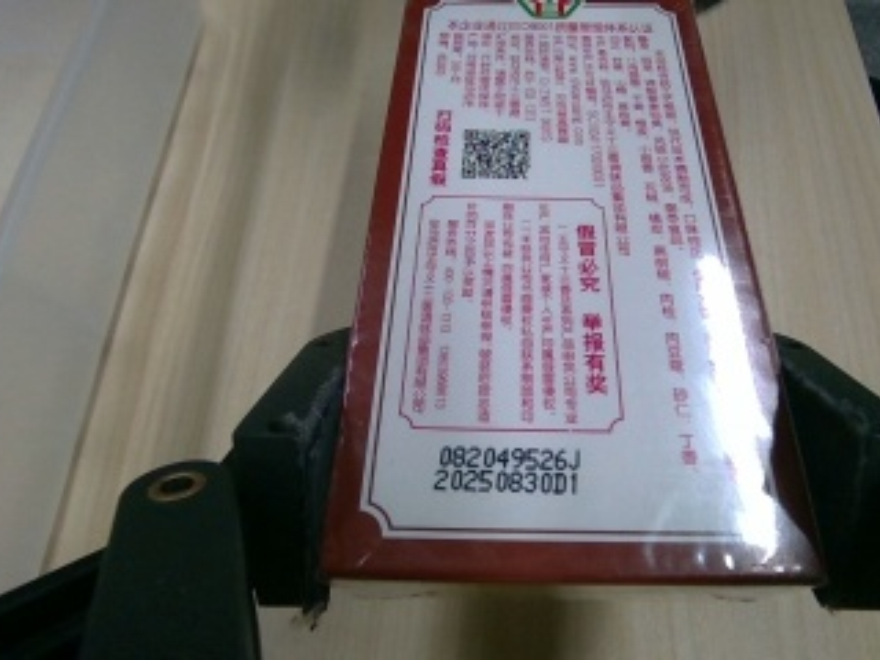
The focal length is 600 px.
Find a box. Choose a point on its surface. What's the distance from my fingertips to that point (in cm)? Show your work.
Where the fingertips would meet: at (548, 369), depth ≈ 11.4 cm
Box: at (567, 452), depth ≈ 7.3 cm
Forward = object depth - fingertip depth = 7.3 - 11.4 = -4.1 cm
Right of the fingertips ≈ -0.1 cm
Down from the fingertips ≈ 0.7 cm
Total distance = √(forward² + right² + down²) = √((-4.1)² + (-0.1)² + 0.7²) = 4.2 cm
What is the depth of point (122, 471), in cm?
14.3
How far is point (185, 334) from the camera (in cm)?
15.8
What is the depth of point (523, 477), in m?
0.07
